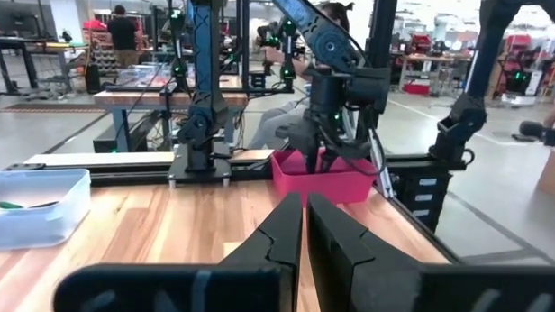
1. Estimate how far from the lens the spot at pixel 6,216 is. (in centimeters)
around 39 cm
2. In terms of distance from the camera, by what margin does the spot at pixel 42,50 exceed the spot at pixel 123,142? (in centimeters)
around 284 cm
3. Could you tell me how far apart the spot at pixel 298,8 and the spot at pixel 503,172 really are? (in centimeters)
around 332 cm
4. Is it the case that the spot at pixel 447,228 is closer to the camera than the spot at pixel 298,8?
no
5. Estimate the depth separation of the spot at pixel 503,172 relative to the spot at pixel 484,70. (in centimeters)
around 227 cm
